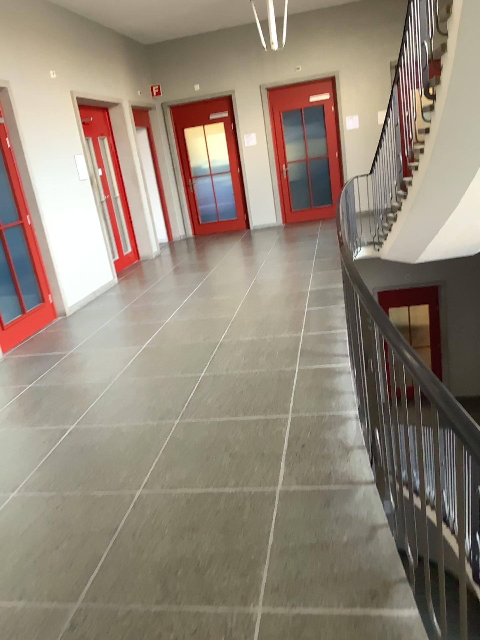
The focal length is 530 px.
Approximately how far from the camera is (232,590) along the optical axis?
1.93m

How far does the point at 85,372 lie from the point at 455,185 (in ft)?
11.1

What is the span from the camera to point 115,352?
15.0 feet

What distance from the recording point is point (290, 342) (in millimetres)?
4234

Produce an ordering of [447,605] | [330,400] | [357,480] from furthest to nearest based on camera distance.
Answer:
[330,400]
[357,480]
[447,605]

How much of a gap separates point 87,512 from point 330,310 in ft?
9.66

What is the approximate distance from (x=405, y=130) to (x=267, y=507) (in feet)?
11.7

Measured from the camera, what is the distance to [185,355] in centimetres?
427

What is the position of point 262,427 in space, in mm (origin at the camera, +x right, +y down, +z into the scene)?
(122, 620, 3020)

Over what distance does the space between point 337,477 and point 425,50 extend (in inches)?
131

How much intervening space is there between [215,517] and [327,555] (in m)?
0.53

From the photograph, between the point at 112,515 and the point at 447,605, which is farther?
the point at 112,515

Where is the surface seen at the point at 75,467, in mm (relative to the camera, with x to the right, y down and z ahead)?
(-898, 808, 2883)

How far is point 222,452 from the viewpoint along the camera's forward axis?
282 centimetres

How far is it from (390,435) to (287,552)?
64 cm

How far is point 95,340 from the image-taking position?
16.3ft

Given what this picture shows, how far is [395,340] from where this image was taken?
1.70m

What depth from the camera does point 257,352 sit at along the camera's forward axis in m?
4.11

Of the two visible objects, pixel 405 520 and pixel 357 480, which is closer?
pixel 405 520

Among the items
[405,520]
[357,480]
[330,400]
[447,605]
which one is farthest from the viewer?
[330,400]

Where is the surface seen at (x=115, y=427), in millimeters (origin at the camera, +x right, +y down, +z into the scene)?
(-771, 670, 3262)

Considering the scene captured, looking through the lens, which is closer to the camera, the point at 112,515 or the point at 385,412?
the point at 385,412

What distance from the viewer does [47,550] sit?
2.28 meters
